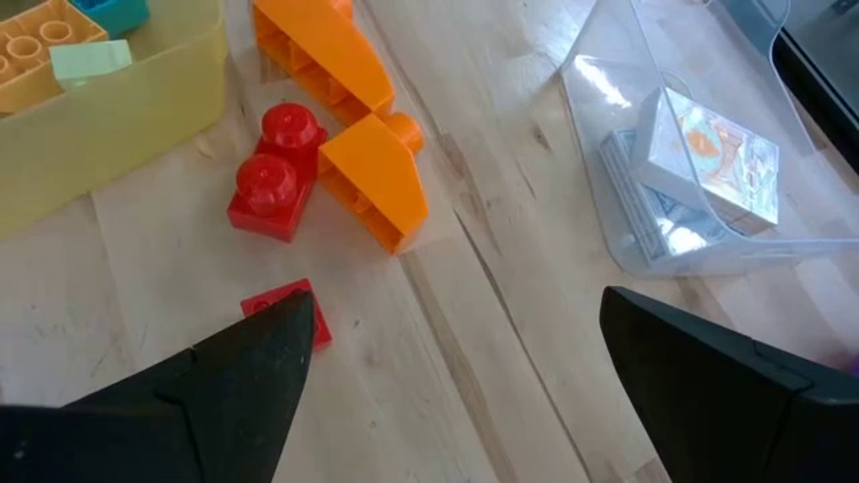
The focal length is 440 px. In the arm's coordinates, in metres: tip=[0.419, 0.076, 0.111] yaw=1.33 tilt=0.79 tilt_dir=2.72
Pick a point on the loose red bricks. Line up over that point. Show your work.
Loose red bricks: at (277, 171)
Spot straight below the gripper: (406, 374)
Offset right in the picture ~ -0.068 m
Offset up in the picture ~ 0.083 m
Picture right, in the arm's axes = (cos(yaw), sin(yaw)) = (cos(1.33), sin(1.33)) = (0.238, 0.971)
Picture up, in the arm's axes = (-sin(yaw), cos(yaw)) = (-0.971, 0.238)
Move = offset right * picture right + offset up * picture up = -0.068 * (0.238, 0.971) + 0.083 * (-0.971, 0.238) = (-0.097, -0.046) m
New position = tip + move = (0.419, 0.076) + (-0.097, -0.046) = (0.322, 0.030) m
Distance to move = sqrt((-0.097)**2 + (-0.046)**2) = 0.107 m
Lined up before moving (within 0.02 m)? 0.107 >= 0.02, so no
